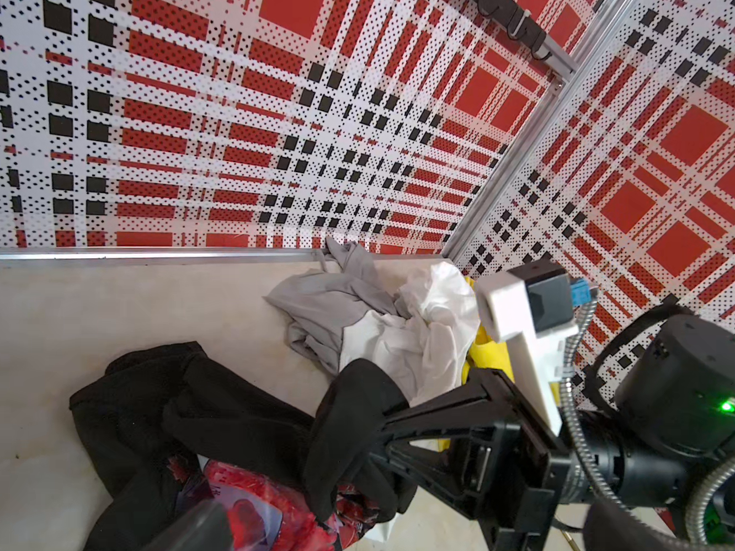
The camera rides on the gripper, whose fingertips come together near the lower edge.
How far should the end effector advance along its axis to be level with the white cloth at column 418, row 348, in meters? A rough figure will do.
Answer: approximately 0.39 m
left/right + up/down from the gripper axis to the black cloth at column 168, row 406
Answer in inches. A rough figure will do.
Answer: left by 8 in, then down by 5 in
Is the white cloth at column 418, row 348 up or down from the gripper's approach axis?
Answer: down
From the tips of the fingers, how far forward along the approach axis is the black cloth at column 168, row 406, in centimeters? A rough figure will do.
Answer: approximately 20 cm
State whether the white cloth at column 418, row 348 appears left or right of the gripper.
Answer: right
